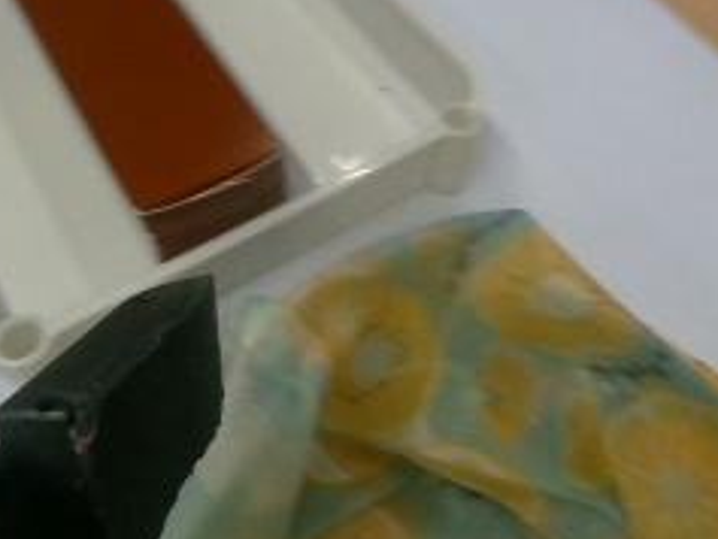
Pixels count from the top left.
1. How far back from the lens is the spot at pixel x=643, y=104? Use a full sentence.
The spot at pixel x=643, y=104 is at a depth of 12.0 inches.
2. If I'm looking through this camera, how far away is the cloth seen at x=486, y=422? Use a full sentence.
The camera depth at the cloth seen at x=486, y=422 is 7.7 inches.
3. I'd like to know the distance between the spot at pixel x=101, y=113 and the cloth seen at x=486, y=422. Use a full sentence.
The segment joining the spot at pixel x=101, y=113 and the cloth seen at x=486, y=422 has a length of 6.0 inches.
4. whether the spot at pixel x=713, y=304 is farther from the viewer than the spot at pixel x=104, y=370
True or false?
true
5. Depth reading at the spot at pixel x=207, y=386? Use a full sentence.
Relative to the camera, the spot at pixel x=207, y=386 sits at a depth of 3.6 inches.
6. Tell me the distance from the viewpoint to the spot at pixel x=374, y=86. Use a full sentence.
Relative to the camera, the spot at pixel x=374, y=86 sits at a depth of 11.7 inches.
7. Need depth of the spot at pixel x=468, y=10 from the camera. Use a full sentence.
The spot at pixel x=468, y=10 appears at a camera distance of 13.1 inches.
